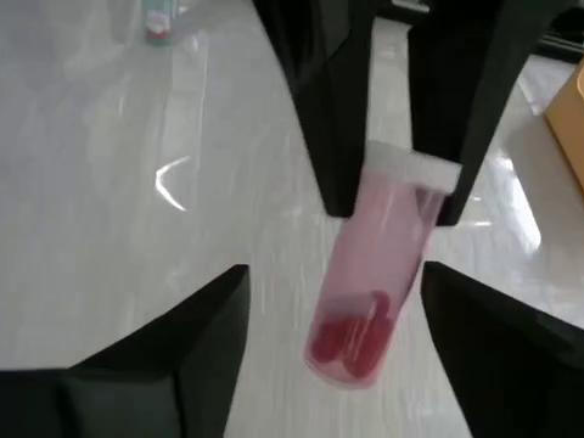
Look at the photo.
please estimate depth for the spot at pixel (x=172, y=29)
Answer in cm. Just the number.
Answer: 34.6
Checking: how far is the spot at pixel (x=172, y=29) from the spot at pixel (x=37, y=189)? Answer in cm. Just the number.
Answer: 18.7
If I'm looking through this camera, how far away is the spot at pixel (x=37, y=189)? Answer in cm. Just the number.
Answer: 24.2
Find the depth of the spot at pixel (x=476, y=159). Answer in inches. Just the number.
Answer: 3.7
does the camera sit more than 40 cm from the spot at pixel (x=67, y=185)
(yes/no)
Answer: no
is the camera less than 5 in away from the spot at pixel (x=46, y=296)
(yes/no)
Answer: no
